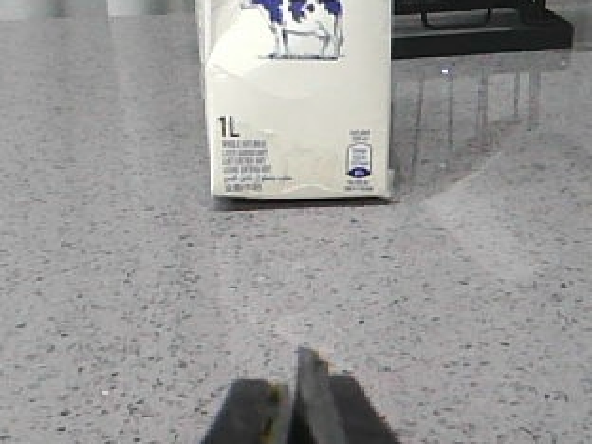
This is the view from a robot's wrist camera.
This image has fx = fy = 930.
Report the depth value at the spot at (448,234).
[1] 35.5 centimetres
[2] 54.4 centimetres
[3] 23.2 centimetres
Answer: [1] 35.5 centimetres
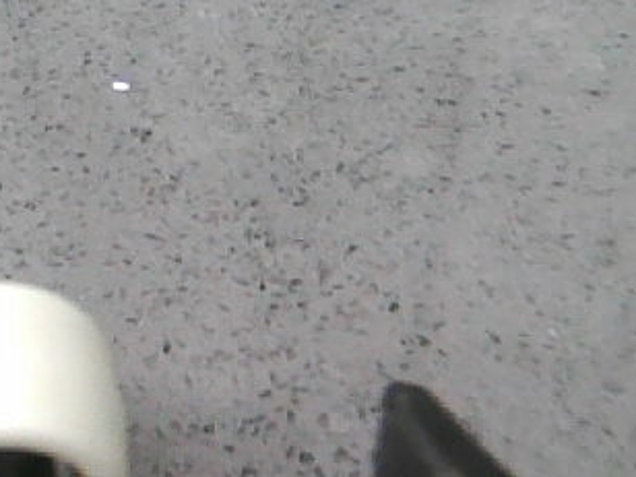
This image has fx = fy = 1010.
Report the depth value at the spot at (244,385).
[1] 30.0 centimetres
[2] 19.3 centimetres
Answer: [2] 19.3 centimetres
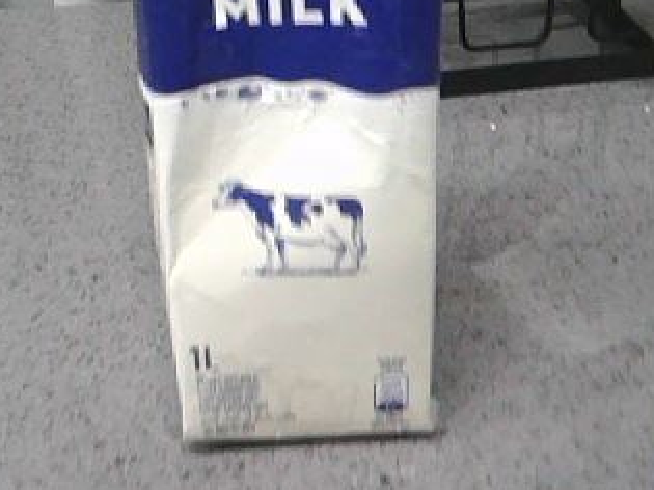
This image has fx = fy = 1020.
Report the depth value at the spot at (366,308).
[1] 17.6 centimetres
[2] 11.4 centimetres
[3] 27.2 centimetres
[4] 7.4 centimetres
Answer: [3] 27.2 centimetres
